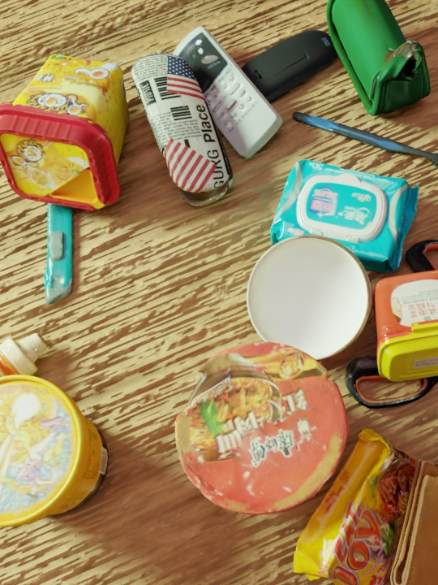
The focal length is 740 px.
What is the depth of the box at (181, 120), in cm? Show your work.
Endpoints: (153, 53), (212, 203)
Physical size ≈ 16.1 cm
Apparent size = √((212 − 153)² + (203 − 53)²) = 161 px
Distance from the camera = focal length × physical size / apparent size = 740 × 16.1 / 161 = 74.0 cm
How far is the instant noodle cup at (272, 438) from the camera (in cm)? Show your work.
Endpoints: (175, 428), (348, 428)
Physical size ≈ 14.8 cm
Apparent size = 348 − 175 = 173 px
Distance from the camera = focal length × physical size / apparent size = 740 × 14.8 / 173 = 63.3 cm
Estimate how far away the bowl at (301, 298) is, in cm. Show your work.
Endpoints: (246, 298), (371, 298)
Physical size ≈ 11.6 cm
Apparent size = 371 − 246 = 125 px
Distance from the camera = focal length × physical size / apparent size = 740 × 11.6 / 125 = 68.7 cm
